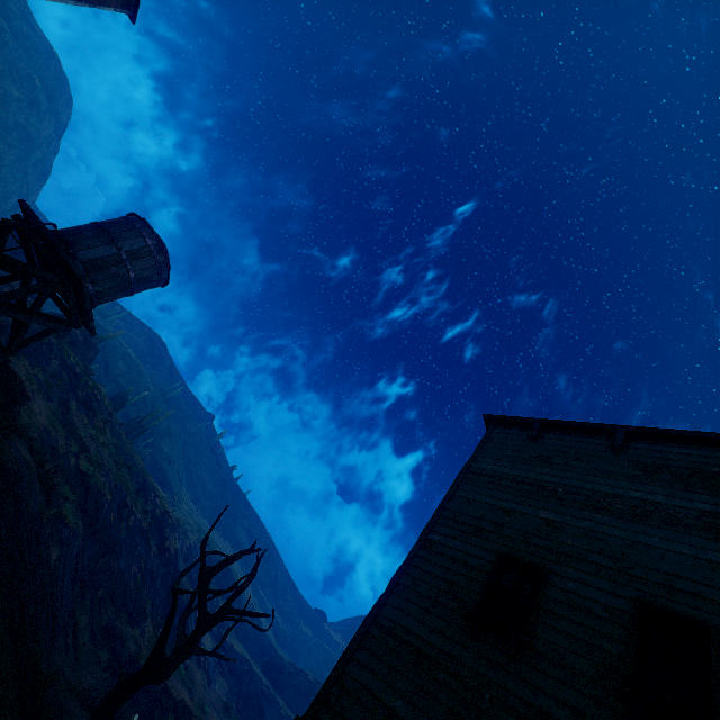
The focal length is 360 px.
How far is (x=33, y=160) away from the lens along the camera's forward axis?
6531 cm

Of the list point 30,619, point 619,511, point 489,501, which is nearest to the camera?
point 619,511

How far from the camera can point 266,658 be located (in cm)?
4609

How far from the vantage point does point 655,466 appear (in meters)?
7.22

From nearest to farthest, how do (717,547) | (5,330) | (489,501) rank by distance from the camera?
(717,547), (489,501), (5,330)

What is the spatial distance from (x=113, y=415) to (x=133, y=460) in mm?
4132

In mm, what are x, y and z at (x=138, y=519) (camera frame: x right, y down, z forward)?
(-14344, 10329, 23359)

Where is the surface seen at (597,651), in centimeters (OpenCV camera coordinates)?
(323, 396, 488)

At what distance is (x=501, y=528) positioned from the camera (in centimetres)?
712

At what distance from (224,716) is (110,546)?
18.3 m

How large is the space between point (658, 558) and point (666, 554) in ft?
0.51

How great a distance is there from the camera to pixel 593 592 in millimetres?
5551

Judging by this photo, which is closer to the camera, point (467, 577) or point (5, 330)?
point (467, 577)

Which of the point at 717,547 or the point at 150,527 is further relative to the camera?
the point at 150,527

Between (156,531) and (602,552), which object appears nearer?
(602,552)

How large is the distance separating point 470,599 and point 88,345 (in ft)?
117

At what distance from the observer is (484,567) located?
6.50 meters

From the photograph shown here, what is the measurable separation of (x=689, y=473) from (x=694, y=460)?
15.4 inches

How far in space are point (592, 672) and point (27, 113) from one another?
9216cm

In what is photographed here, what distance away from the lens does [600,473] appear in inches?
296

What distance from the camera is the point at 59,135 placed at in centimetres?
7456

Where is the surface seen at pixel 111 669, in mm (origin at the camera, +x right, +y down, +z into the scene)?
(-11186, 13977, 16234)

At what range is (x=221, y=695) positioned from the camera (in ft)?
102
